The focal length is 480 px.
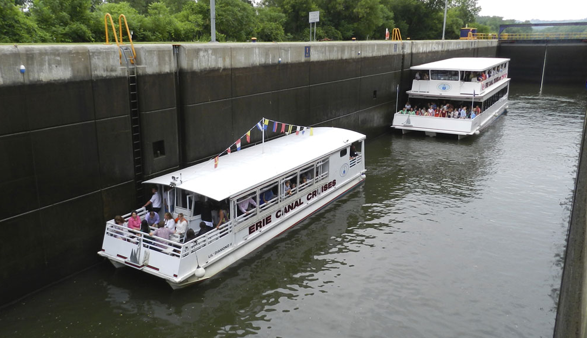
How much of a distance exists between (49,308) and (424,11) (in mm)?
61420

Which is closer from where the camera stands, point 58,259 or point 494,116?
point 58,259

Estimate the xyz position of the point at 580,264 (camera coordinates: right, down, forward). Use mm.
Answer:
(7769, 2584, 12852)

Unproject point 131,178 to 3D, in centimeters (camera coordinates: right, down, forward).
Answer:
(-467, 28, 1371)

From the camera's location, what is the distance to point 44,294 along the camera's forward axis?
1157 cm

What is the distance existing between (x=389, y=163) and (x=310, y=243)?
10201mm

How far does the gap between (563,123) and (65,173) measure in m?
32.4

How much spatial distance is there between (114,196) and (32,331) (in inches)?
162

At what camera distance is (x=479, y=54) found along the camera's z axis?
5228 cm

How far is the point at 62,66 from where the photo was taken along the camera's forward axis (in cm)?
1147

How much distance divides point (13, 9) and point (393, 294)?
628 inches

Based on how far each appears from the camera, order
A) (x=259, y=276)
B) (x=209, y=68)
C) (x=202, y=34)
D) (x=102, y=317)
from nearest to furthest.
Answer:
(x=102, y=317)
(x=259, y=276)
(x=209, y=68)
(x=202, y=34)

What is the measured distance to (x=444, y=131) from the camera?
28922mm

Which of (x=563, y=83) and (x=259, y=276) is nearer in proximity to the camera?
(x=259, y=276)

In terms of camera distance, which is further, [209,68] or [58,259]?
[209,68]

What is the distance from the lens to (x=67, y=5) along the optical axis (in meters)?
20.7

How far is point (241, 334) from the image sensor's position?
34.6ft

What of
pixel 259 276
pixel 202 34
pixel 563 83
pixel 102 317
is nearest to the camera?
pixel 102 317

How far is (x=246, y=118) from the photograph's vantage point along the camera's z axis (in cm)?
1816

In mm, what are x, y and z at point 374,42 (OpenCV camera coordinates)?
(4810, -7503, 28266)

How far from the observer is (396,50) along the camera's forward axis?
1215 inches

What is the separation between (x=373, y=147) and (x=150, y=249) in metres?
18.0

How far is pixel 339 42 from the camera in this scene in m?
25.1
